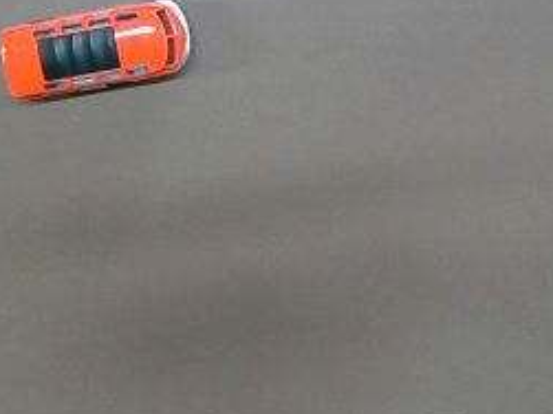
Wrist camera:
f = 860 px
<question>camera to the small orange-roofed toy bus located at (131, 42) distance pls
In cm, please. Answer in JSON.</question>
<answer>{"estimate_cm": 55.4}</answer>
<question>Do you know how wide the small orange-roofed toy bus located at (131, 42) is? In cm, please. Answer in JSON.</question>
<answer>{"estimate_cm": 5.1}</answer>
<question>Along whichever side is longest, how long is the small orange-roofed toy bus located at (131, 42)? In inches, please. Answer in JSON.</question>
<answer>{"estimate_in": 4.9}</answer>
